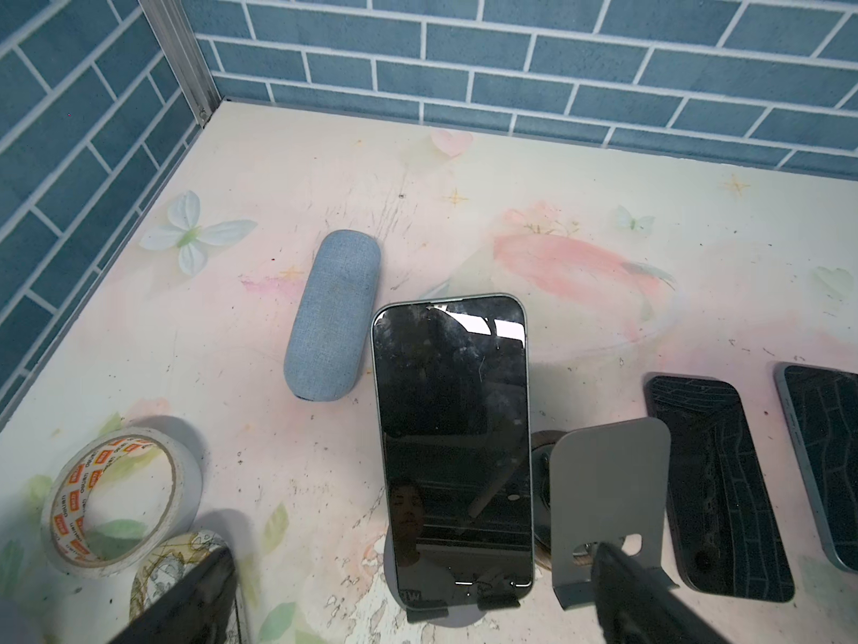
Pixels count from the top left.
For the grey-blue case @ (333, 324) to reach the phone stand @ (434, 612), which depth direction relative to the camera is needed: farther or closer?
closer
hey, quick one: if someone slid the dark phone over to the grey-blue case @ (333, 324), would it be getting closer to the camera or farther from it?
farther
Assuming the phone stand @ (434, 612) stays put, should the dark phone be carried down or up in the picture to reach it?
down
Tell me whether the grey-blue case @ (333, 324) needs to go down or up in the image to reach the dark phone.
down
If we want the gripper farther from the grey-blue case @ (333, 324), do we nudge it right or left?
right
